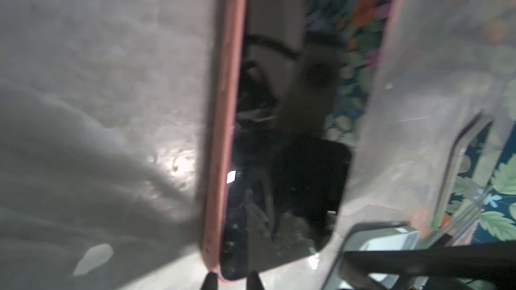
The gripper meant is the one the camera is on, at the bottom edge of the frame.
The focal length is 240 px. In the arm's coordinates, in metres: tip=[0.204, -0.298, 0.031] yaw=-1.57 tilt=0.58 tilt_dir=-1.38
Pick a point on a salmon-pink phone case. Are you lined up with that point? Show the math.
Salmon-pink phone case: at (231, 60)
Where the gripper would land: (214, 262)
Gap right in the image ≈ 0.009 m
Gap up in the image ≈ 0.078 m
Image right, in the arm's axes = (cos(yaw), sin(yaw)) = (cos(-1.57), sin(-1.57)) = (0.001, -1.000)
Image up, in the arm's axes = (-sin(yaw), cos(yaw)) = (1.000, 0.001)
Move = gap right · image right + gap up · image up = 0.009 · (0.001, -1.000) + 0.078 · (1.000, 0.001) = (0.078, -0.009) m
Goal = tip + move = (0.204, -0.298) + (0.078, -0.009) = (0.282, -0.307) m
Distance to move = √(0.078² + (-0.009)²) = 0.079 m
Lined up (within 0.02 m)? 0.079 ≥ 0.02, so no
